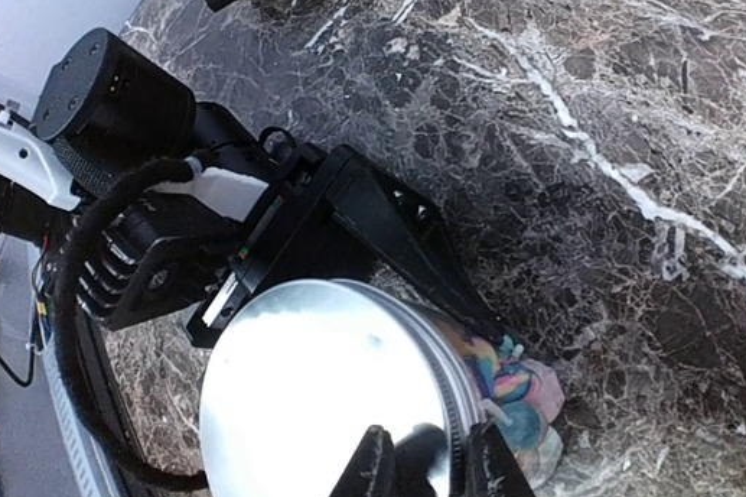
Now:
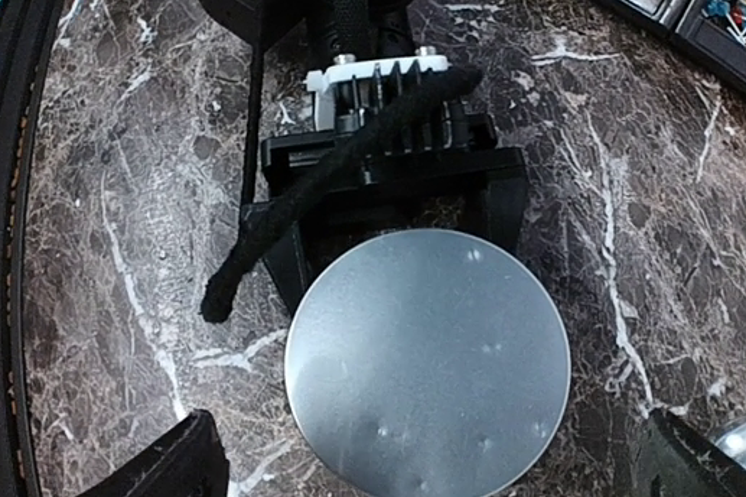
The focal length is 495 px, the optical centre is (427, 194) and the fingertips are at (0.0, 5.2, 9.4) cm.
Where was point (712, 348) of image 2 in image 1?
out of view
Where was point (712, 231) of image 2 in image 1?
[677, 10]
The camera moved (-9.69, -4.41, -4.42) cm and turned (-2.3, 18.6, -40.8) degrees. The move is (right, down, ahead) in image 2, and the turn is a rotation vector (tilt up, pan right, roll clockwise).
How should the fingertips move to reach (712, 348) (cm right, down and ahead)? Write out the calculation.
Same point in image 1: out of view, so can't triangulate
Depth by eye ≈ 24.5 cm
Right of the camera ≈ 16.5 cm
Down from the camera ≈ 8.9 cm
From the fingertips = (right, down, depth) − fingertips = (16.5, 8.9, 24.5) − (0.0, 5.2, 9.4) = (16.5, 3.7, 15.1) cm
Is that point where the fingertips would close? no
